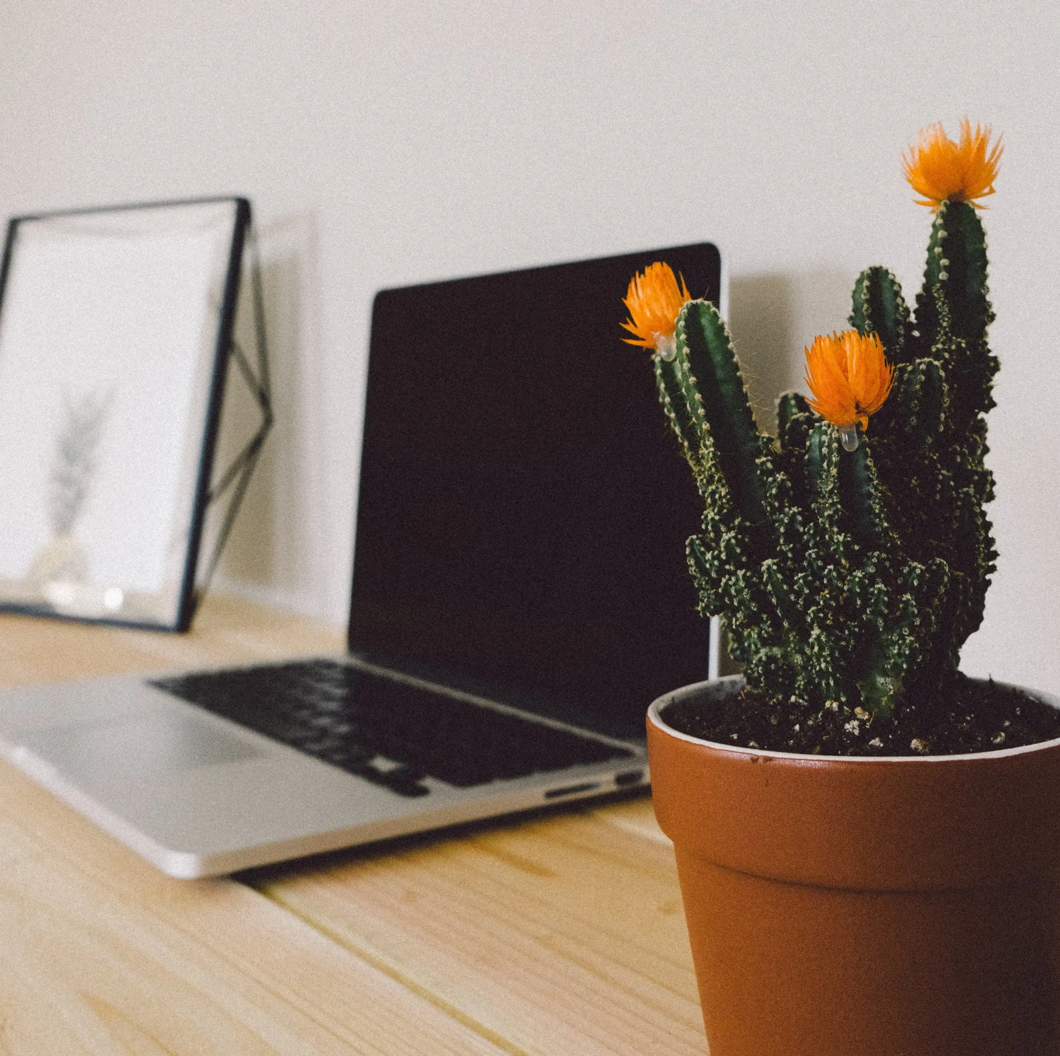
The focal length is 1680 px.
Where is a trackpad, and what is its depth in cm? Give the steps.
Position in the image: (137, 746)
Edges: (29, 748), (254, 744)
Size in the image = sqrt((254 - 29)^2 + (748 - 744)^2) = 225 px
True size ≈ 9.4 cm
Distance = focal length * true size / size in the image = 1680 * 9.4 / 225 = 70.2 cm
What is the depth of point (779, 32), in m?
0.708
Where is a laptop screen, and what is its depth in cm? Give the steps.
Position in the image: (527, 494)
Edges: (506, 273), (552, 714)
Size in the image = sqrt((552 - 506)^2 + (714 - 273)^2) = 443 px
True size ≈ 20.6 cm
Distance = focal length * true size / size in the image = 1680 * 20.6 / 443 = 78.1 cm
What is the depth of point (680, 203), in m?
0.768
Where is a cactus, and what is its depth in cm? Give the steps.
Position in the image: (864, 509)
Edges: (805, 700), (936, 131)
Size in the image = sqrt((936 - 805)^2 + (700 - 131)^2) = 584 px
True size ≈ 16.8 cm
Distance = focal length * true size / size in the image = 1680 * 16.8 / 584 = 48.3 cm
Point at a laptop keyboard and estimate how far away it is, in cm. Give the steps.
Position in the image: (385, 723)
Edges: (156, 681), (627, 757)
Size in the image = sqrt((627 - 156)^2 + (757 - 681)^2) = 477 px
True size ≈ 20.6 cm
Distance = focal length * true size / size in the image = 1680 * 20.6 / 477 = 72.6 cm
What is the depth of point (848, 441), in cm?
46.9
